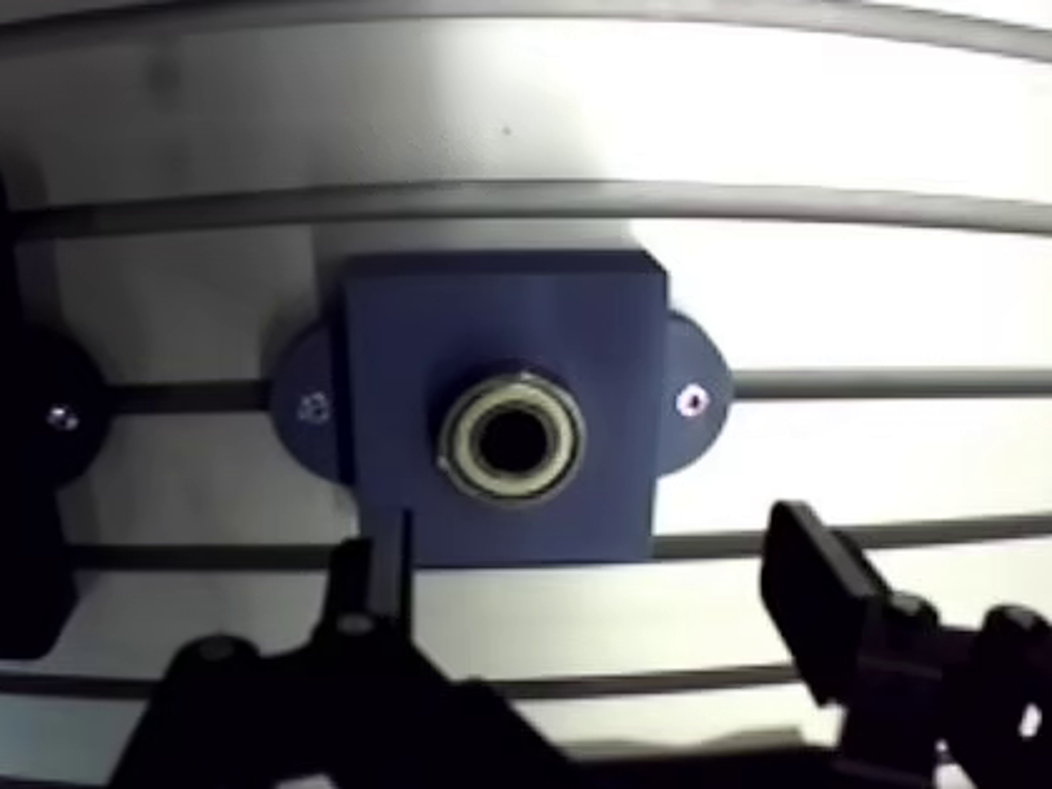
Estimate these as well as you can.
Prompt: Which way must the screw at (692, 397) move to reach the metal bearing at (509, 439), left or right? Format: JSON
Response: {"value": "left"}

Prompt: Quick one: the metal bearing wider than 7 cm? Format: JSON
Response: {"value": false}

